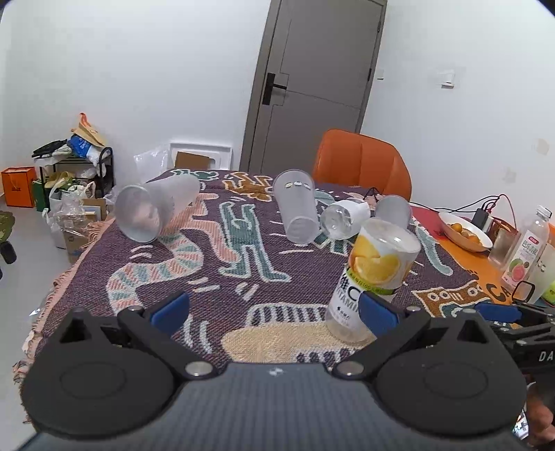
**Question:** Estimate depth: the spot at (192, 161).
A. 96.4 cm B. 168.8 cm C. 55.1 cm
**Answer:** B.

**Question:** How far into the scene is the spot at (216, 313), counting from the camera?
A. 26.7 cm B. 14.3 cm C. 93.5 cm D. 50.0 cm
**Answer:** A.

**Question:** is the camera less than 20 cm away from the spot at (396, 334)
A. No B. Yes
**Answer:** B.

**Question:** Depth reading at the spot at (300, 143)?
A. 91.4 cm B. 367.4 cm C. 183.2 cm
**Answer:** C.

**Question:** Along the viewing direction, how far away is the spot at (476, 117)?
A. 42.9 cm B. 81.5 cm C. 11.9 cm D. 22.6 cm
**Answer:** B.

